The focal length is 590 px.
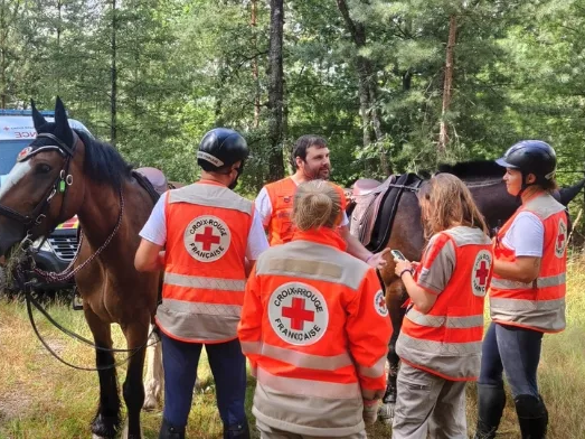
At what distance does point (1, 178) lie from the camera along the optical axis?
7477 millimetres

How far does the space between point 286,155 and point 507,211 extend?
957cm

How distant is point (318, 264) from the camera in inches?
85.5

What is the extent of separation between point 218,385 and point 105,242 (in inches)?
44.9

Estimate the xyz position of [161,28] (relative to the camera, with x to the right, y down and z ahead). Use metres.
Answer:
(-3.10, -4.51, 13.75)

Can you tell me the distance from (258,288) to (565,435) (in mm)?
2873

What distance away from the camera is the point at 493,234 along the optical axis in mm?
4780

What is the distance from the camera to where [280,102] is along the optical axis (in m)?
12.6

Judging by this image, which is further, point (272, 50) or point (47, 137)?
point (272, 50)

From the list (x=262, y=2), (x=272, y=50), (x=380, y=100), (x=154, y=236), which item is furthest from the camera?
(x=262, y=2)

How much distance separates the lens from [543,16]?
11.7 meters

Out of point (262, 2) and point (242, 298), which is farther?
point (262, 2)

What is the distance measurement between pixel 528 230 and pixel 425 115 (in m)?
10.6

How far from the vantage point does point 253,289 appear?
229 cm

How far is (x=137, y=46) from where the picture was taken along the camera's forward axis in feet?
44.2

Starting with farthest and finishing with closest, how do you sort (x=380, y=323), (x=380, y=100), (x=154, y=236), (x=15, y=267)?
(x=380, y=100) > (x=15, y=267) > (x=154, y=236) > (x=380, y=323)

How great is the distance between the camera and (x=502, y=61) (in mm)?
12850

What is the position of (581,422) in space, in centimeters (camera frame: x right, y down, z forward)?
(195, 138, 412)

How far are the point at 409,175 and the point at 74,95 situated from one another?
10954mm

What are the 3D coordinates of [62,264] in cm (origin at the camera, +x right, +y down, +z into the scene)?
(-282, 55, 703)

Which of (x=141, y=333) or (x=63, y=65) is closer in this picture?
(x=141, y=333)

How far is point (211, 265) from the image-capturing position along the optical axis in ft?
8.94

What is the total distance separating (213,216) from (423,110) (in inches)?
486
